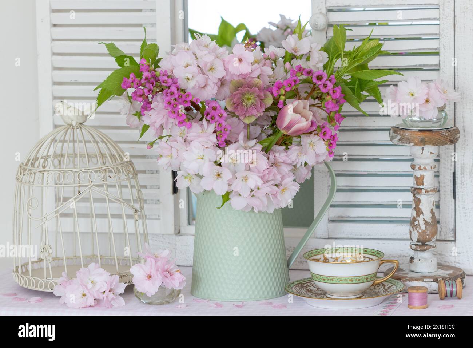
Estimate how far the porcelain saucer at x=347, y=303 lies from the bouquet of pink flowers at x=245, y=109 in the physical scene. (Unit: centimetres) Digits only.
25.7
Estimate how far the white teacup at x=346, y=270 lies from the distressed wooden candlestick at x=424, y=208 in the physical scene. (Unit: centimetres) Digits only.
15.0
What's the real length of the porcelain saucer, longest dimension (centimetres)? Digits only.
13.8
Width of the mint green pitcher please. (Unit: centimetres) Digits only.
19.6
